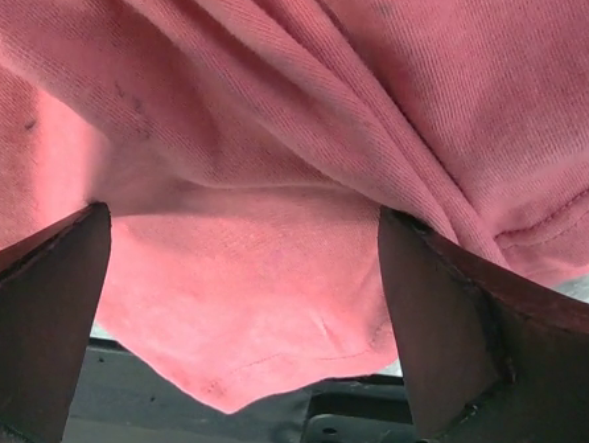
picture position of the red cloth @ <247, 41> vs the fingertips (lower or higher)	higher
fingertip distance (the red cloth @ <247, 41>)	2.4 in
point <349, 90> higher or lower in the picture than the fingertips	higher
